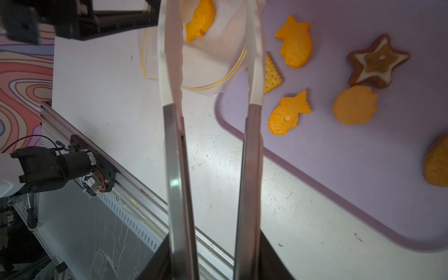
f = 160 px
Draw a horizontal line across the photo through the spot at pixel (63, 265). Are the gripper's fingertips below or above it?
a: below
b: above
b
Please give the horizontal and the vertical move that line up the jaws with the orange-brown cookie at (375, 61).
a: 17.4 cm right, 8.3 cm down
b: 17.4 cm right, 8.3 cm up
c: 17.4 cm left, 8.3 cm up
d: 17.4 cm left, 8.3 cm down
b
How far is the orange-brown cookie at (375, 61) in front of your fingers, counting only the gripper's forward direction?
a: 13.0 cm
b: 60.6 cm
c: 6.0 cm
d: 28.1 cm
a
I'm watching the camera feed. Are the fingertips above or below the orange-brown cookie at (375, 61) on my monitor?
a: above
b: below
b
